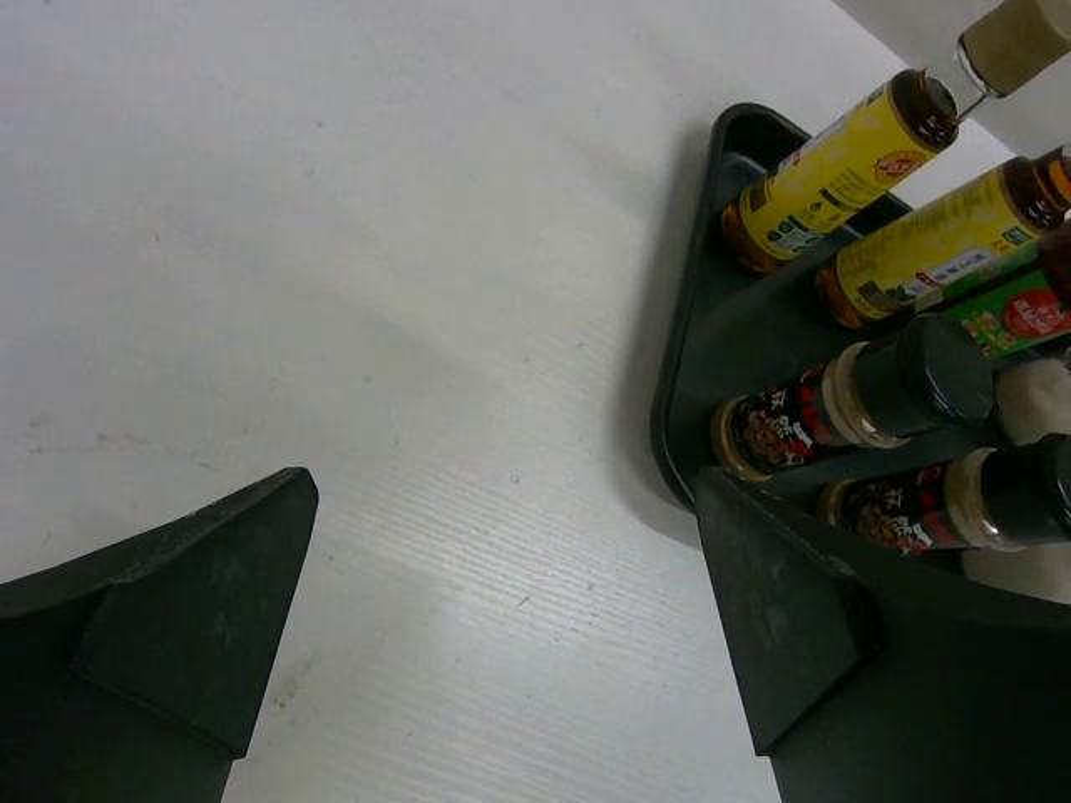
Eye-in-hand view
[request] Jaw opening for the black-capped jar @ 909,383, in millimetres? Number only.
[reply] 35
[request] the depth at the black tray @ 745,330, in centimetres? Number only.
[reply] 33.2
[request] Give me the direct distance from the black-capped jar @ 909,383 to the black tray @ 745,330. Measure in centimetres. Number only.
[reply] 12.4
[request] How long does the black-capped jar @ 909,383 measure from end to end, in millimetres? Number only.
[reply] 107
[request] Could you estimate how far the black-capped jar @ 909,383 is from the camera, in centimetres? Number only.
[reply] 21.2
